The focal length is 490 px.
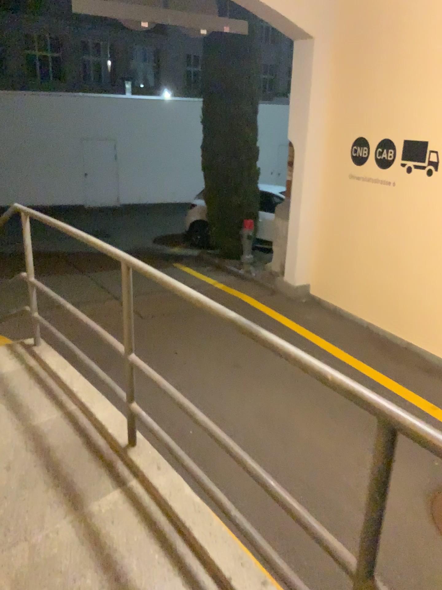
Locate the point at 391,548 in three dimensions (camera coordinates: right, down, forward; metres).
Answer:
(1.05, 1.59, 3.02)

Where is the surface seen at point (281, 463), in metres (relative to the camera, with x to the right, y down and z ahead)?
(0.45, 1.28, 3.63)

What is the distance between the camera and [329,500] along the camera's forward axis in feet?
10.6

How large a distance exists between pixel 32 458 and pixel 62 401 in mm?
480

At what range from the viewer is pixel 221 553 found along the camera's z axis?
177 centimetres

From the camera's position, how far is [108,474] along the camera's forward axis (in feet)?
7.05

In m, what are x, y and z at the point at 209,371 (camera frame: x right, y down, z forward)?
(-0.11, 0.82, 4.92)

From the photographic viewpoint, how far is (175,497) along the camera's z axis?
204 cm

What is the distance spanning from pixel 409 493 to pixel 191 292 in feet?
9.09

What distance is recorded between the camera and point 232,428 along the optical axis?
4.06 metres

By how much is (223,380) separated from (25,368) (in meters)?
2.16

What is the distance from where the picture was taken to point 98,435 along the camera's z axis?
2.40 metres

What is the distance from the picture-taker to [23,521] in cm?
190

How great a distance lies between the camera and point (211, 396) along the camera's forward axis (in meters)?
4.54

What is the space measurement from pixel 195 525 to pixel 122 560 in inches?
11.9

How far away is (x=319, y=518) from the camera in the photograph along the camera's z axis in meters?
3.04

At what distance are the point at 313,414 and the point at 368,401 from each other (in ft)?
10.8
